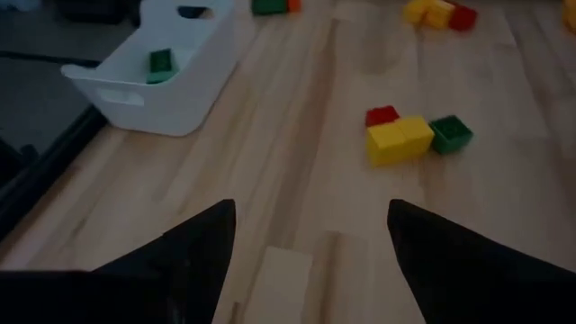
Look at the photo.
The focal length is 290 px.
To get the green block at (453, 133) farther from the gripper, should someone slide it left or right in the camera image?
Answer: right
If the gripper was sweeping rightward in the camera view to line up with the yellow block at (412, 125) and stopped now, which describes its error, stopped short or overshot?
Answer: stopped short
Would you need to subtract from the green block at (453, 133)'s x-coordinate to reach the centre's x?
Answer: yes
